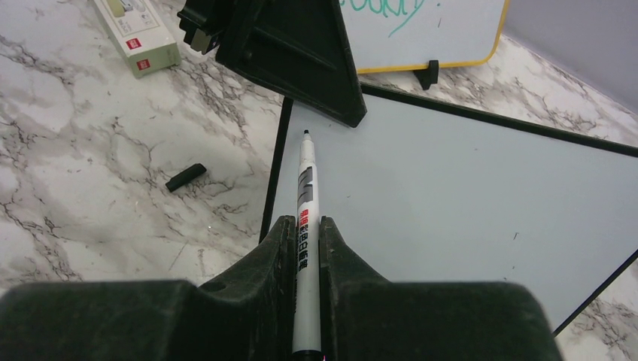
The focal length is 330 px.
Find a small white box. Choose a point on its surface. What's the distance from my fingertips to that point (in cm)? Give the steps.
Where the fingertips would meet: pixel (309, 224), depth ≈ 14.9 cm
Small white box: pixel (140, 35), depth ≈ 35.1 cm
Forward = object depth - fingertip depth = 35.1 - 14.9 = 20.2 cm
Right of the fingertips ≈ -19.2 cm
Down from the fingertips ≈ -18.0 cm
Distance = sqrt(forward^2 + right^2 + down^2) = sqrt(20.2^2 + (-19.2)^2 + (-18.0)^2) = 33.2 cm
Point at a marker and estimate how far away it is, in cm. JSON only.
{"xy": [306, 327], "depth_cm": 10.2}
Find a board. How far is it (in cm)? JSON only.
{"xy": [406, 33], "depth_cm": 40.6}
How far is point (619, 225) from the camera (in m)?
0.246
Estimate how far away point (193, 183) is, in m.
0.338
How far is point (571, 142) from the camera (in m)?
0.208
